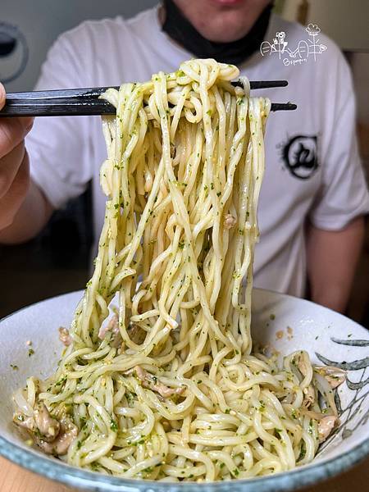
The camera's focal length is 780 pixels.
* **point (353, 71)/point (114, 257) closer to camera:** point (114, 257)
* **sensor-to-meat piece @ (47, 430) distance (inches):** 15.8
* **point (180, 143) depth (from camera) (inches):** 16.7
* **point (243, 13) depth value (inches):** 21.3
